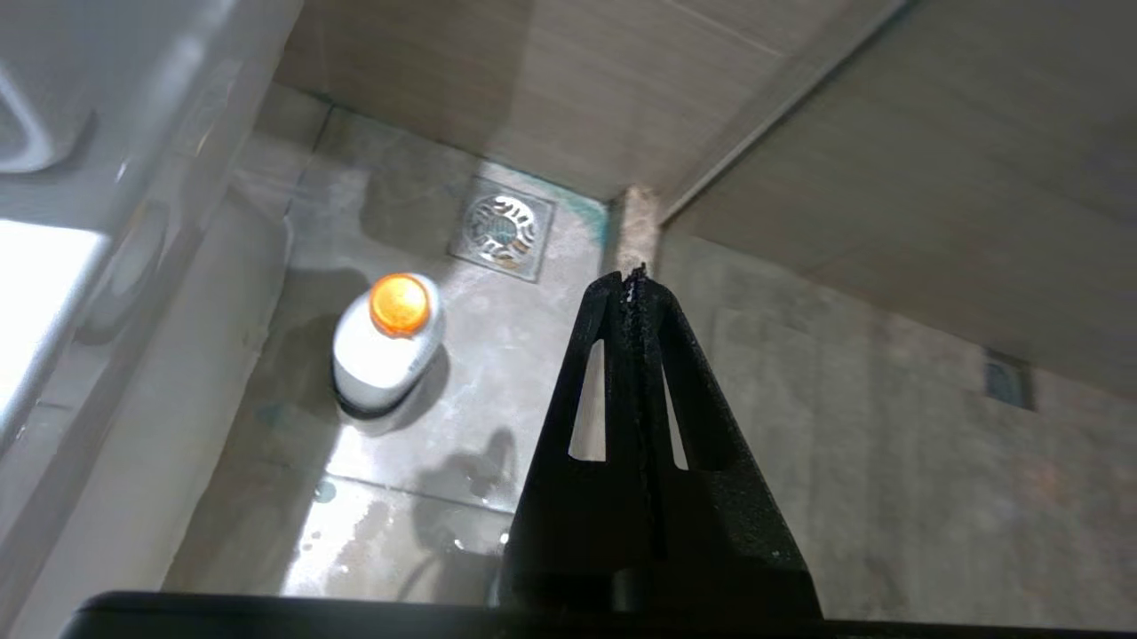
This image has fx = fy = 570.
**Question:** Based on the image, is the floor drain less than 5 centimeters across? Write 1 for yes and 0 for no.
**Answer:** 0

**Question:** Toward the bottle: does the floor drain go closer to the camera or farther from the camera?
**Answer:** closer

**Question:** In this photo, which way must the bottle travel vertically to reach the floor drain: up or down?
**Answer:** up

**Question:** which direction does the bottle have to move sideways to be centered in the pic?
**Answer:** right

